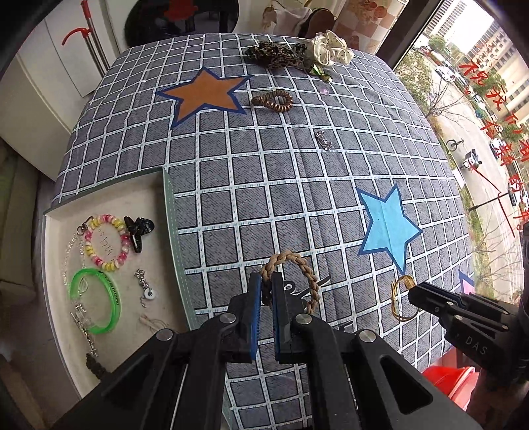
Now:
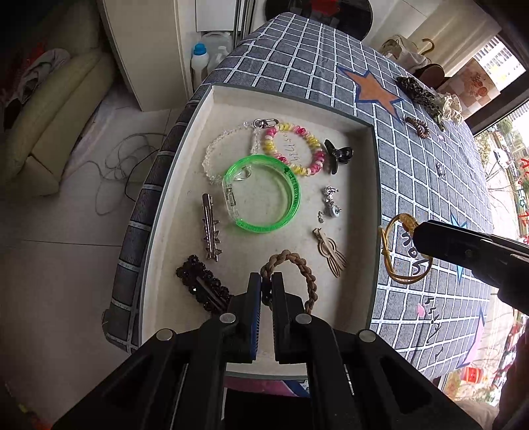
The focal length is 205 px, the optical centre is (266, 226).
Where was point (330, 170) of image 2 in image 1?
[137, 248]
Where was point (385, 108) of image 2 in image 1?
[217, 107]
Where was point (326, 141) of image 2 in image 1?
[126, 218]
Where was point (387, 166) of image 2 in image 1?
[216, 192]
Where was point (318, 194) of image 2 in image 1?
[134, 279]
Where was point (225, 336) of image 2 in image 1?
on the gripper
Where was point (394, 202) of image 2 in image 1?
[233, 238]
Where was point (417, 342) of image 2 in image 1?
hidden
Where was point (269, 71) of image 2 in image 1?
[89, 153]
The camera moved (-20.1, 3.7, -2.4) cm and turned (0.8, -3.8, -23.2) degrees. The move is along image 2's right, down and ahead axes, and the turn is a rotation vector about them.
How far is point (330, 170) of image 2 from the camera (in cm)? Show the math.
Match in image 1: (137, 248)
Lens distortion: too large to triangulate
Depth by eye: about 22.5 cm
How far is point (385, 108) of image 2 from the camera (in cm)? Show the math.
Match in image 1: (217, 107)
Lens distortion: too large to triangulate
Depth by eye: about 28.3 cm
